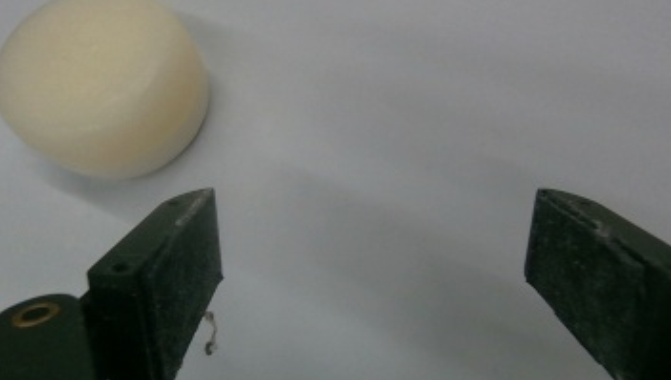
point (294,67) depth estimate: 16.5 centimetres.
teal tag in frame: No.
Euclidean distance the soap at pixel (98,81) to point (267,295): 8.6 centimetres.
